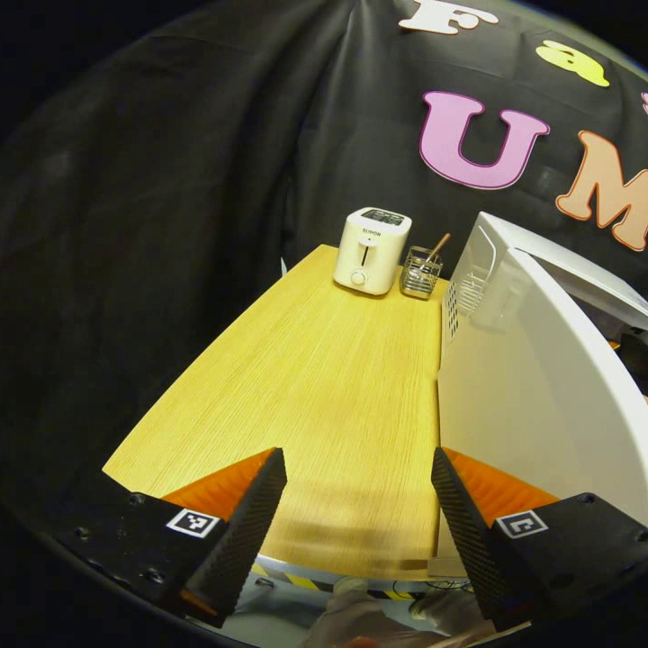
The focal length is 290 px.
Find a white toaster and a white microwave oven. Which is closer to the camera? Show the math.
White toaster: pixel (373, 250), depth ≈ 52.6 cm
White microwave oven: pixel (542, 396), depth ≈ 16.7 cm
Compare the depths: 16.7 < 52.6
Answer: white microwave oven
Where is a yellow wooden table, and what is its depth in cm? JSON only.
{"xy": [326, 387], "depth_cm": 36.4}
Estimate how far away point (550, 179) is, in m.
0.509
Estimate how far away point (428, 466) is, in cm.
29.4
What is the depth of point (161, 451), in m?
0.217
